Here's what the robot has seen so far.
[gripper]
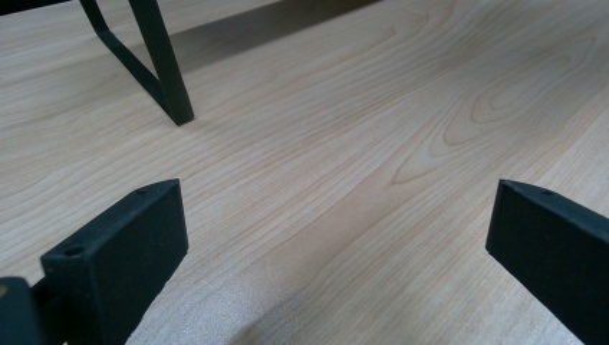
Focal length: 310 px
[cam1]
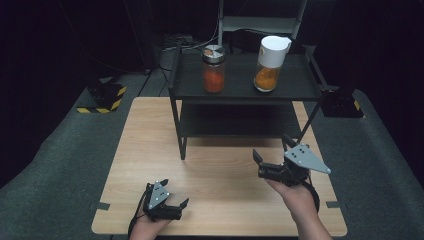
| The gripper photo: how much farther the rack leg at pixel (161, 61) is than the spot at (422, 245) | 37 mm |
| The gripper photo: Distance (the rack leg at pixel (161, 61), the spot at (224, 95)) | 74 mm |
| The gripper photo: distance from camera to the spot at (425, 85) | 269 mm |
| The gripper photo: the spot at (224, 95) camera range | 269 mm |
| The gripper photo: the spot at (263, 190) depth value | 192 mm |
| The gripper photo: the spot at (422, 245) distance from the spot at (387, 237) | 18 mm |
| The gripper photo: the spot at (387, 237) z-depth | 166 mm |
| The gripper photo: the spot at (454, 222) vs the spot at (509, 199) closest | the spot at (509, 199) |
